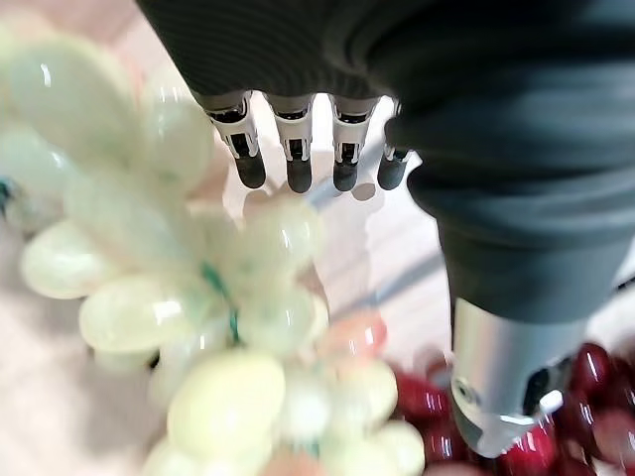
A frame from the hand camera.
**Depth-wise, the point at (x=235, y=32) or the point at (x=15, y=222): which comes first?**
the point at (x=235, y=32)

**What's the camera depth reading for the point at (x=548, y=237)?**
0.04m

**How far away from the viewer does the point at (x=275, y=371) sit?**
0.09m

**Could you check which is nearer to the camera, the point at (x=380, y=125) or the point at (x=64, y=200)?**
the point at (x=64, y=200)

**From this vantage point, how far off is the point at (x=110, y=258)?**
0.09m

